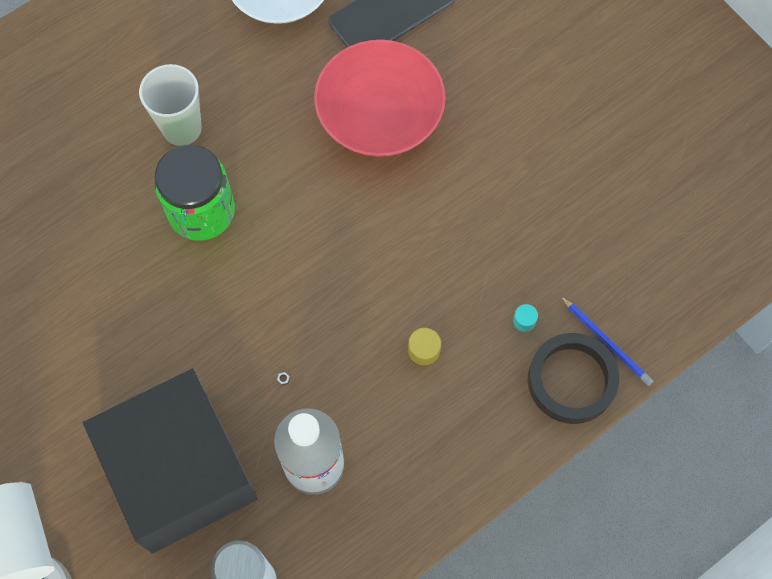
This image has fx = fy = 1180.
Find the distance between the bowl at (379, 97) and the cup at (171, 98).
a) 0.54 m
b) 1.14 m
c) 2.41 m
d) 0.26 m
d
For this image, determine the depth of the bottle at (310, 450).
a) 2.08 m
b) 1.17 m
b
What distance is the cup at (171, 98) from the camera at?
a) 2.27 m
b) 1.43 m
b
